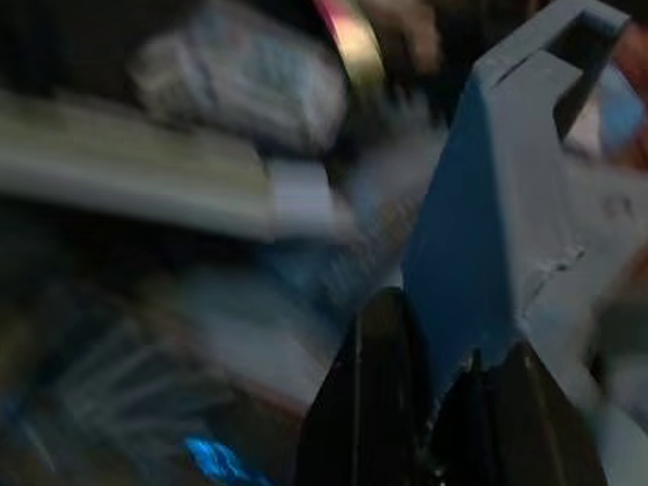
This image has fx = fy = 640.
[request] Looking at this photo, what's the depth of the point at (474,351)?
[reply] about 7.3 cm
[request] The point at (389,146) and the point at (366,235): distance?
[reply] about 5.6 cm
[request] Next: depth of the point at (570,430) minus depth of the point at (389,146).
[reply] about -21.2 cm
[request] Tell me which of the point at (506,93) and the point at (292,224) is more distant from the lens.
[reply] the point at (292,224)
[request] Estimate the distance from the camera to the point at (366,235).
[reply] about 24.7 cm
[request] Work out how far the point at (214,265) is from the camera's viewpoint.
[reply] about 23.4 cm
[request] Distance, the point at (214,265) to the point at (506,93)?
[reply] about 16.2 cm
